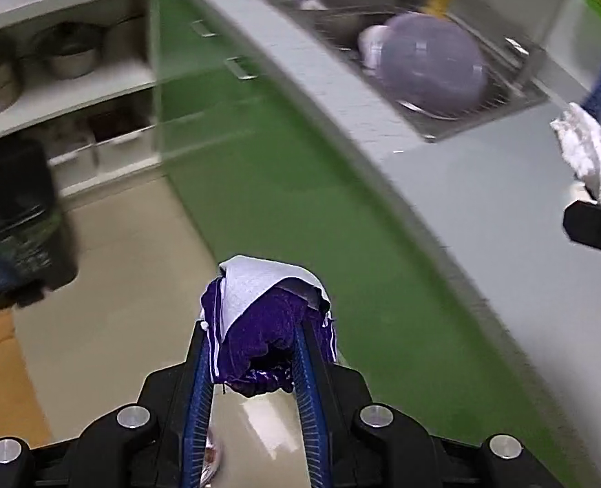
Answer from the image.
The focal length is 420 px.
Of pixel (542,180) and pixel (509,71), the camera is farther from pixel (509,71).
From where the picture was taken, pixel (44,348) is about 102 centimetres away.
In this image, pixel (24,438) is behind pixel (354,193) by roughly 34 centimetres.
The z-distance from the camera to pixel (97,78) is 107 centimetres.
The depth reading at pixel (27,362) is 99 centimetres.
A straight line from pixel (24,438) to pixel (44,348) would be 28 centimetres long.
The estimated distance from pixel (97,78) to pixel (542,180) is 116 centimetres.
